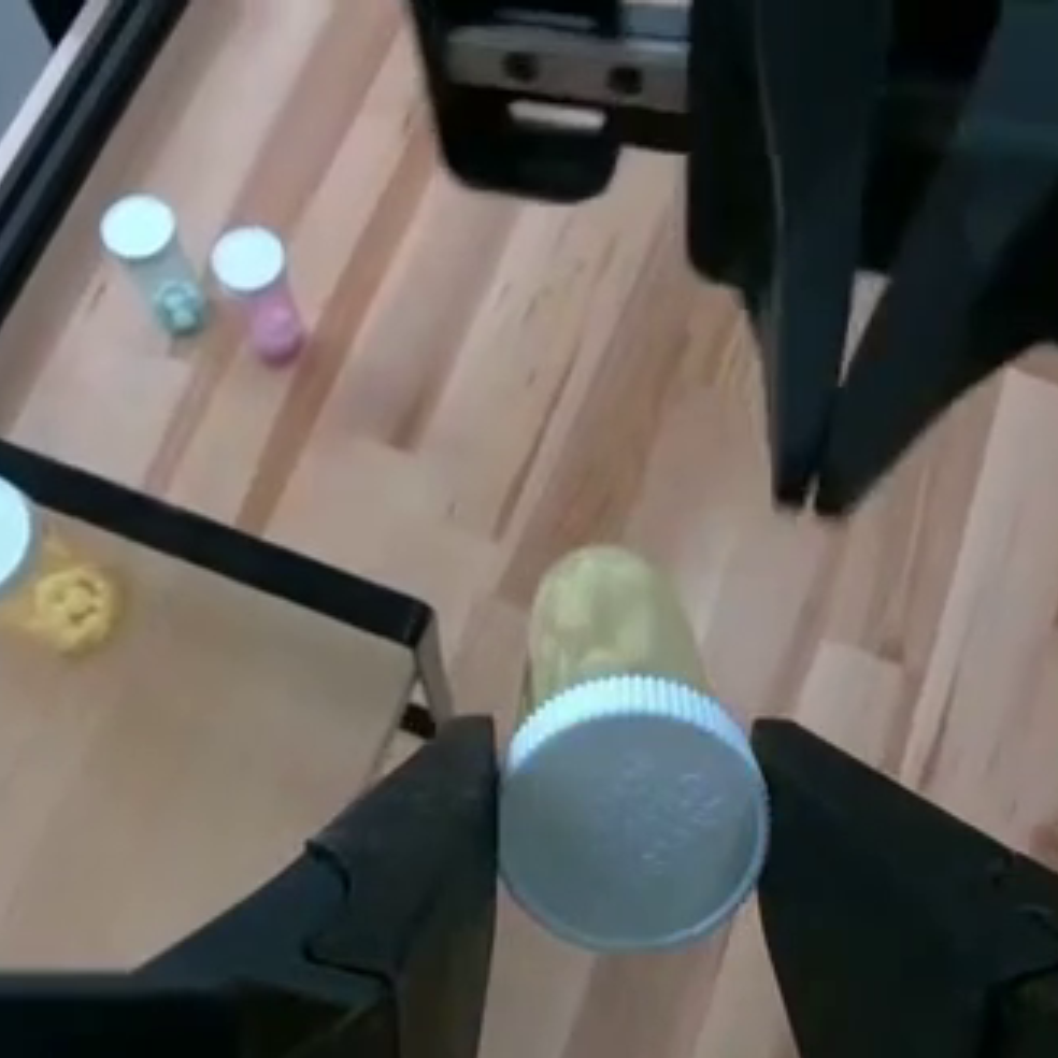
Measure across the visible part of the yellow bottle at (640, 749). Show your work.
True size ≈ 2.3 cm
Edge pixels: (508, 749), (749, 749)
Size in pixels = 749 − 508 = 241 px
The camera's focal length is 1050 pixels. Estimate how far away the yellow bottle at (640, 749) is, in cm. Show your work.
Distance = focal length × true size ÷ size in pixels = 1050 × 2.3 ÷ 241 = 10.0 cm
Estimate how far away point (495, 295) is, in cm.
45.1
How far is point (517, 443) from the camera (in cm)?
43.4
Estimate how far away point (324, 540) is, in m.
0.420
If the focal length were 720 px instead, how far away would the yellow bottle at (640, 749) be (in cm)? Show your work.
Distance = focal length × true size ÷ size in pixels = 720 × 2.3 ÷ 241 = 6.9 cm
